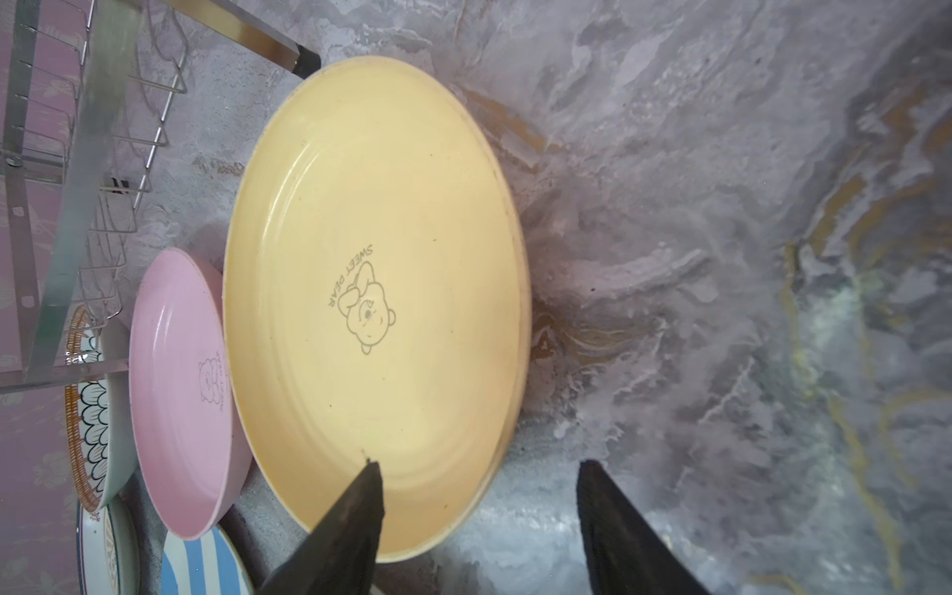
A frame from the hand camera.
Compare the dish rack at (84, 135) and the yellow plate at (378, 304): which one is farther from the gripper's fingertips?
dish rack
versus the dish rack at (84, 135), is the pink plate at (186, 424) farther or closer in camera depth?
farther
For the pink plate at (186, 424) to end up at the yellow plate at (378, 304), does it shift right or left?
right
